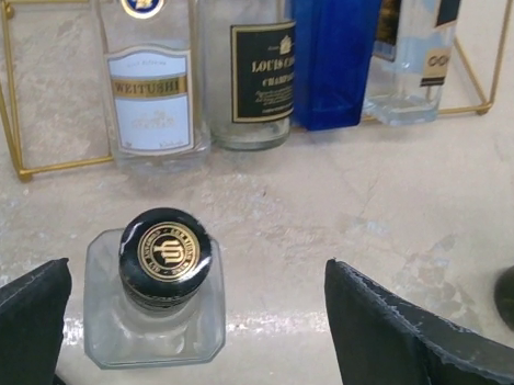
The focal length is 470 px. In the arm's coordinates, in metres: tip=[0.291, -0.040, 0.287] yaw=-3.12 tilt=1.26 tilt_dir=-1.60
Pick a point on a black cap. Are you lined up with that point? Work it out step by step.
Black cap: pixel (164, 252)
Spot straight below the gripper: (196, 267)
Offset right in the picture ~ -0.011 m
Offset up in the picture ~ 0.002 m
Picture right, in the arm's axes = (cos(yaw), sin(yaw)) = (cos(-3.12), sin(-3.12)) = (-1.000, -0.022)
Picture up, in the arm's axes = (-sin(yaw), cos(yaw)) = (0.022, -1.000)
Move = offset right * picture right + offset up * picture up = -0.011 * (-1.000, -0.022) + 0.002 * (0.022, -1.000) = (0.011, -0.002) m
Target = tip + move = (0.291, -0.040) + (0.011, -0.002) = (0.302, -0.042) m
Distance to move = sqrt(0.011**2 + (-0.002)**2) = 0.011 m
Lined up (within 0.02 m)? 0.011 < 0.02, so yes
